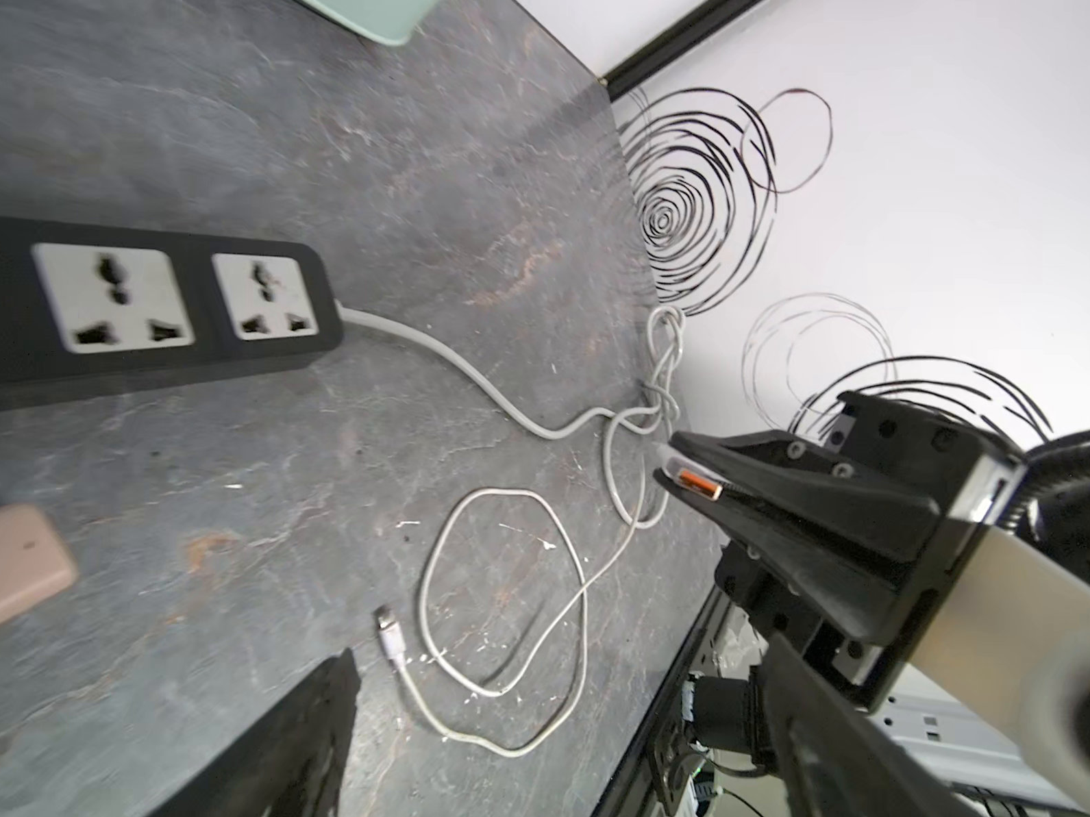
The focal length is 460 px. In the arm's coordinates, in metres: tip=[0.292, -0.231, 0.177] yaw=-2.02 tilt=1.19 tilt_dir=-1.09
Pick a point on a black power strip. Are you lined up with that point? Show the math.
Black power strip: pixel (46, 312)
Going straight down, the gripper lands at: (203, 643)
Gap right in the image ≈ -0.076 m
Gap up in the image ≈ 0.092 m
Image right, in the arm's axes = (cos(yaw), sin(yaw)) = (cos(-2.02), sin(-2.02)) = (-0.434, -0.901)
Image up, in the arm's axes = (-sin(yaw), cos(yaw)) = (0.901, -0.434)
Move = gap right × image right + gap up × image up = -0.076 × (-0.434, -0.901) + 0.092 × (0.901, -0.434) = (0.116, 0.029) m
Goal = tip + move = (0.292, -0.231) + (0.116, 0.029) = (0.408, -0.202) m
Distance to move = √(0.116² + 0.029²) = 0.120 m
Lined up (within 0.02 m)? 0.120 ≥ 0.02, so no
